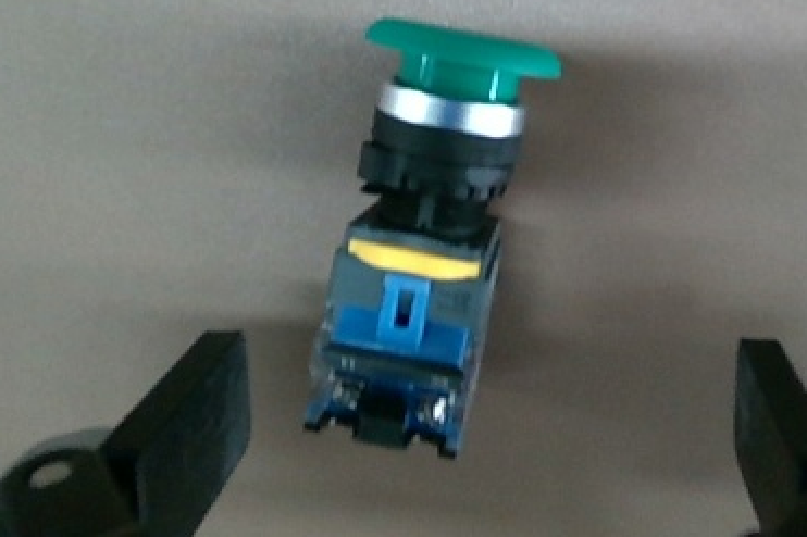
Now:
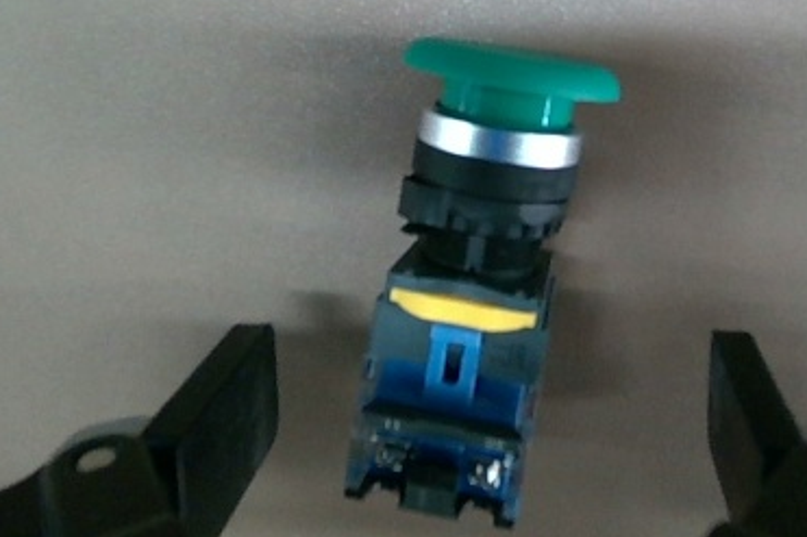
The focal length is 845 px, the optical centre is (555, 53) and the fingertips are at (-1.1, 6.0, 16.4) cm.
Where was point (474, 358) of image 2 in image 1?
[423, 304]
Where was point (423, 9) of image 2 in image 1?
out of view
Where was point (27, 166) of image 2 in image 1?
[12, 135]
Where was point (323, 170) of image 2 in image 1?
[290, 143]
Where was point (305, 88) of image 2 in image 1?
[274, 64]
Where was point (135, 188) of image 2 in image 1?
[114, 155]
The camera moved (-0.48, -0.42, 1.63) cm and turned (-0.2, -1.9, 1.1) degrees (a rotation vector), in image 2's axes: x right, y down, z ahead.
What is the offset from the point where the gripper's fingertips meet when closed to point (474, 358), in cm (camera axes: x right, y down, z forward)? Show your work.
In image 1: (423, 304)
Lens distortion: small
With the camera's turn undone = (423, 304) rotated by (0.2, 1.9, -1.1) degrees = (456, 302)
Disparity in y = 302 − 358 = -56 px
Pixels from centre = 302 − 53 = 249 px
Depth = (focal length × move down − pixels from centre × move ahead) / disparity = (845 × (-0.42) − 249 × 1.63) / (-56) = (-354.9 − 405.87) / (-56) = -760.77 / (-56) = 13.6 cm
Right of the camera = (x − centre x) × depth / focal length = (474 − 555) × 13.6 / 845 = -1.3 cm
Down from the camera = (y − centre y) × depth / focal length = (358 − 53) × 13.6 / 845 = 4.9 cm
Offset = (right, down, depth) − fingertips = (-1.3, 4.9, 13.6) − (-1.1, 6.0, 16.4) = (-0.2, -1.1, -2.8) cm
Between the fingers? maybe
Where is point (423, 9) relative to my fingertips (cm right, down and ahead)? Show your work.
In image 1: out of view, so can't triangulate
Estimated depth ≈ 17.1 cm
Right of the camera = (x − centre x) × depth / focal length = (423 − 555) × 17.1 / 845 = -2.7 cm
Down from the camera = (y − centre y) × depth / focal length = (9 − 53) × 17.1 / 845 = -0.9 cm
Offset = (right, down, depth) − fingertips = (-2.7, -0.9, 17.1) − (-1.1, 6.0, 16.4) = (-1.6, -6.9, 0.7) cm
Between the fingers? no
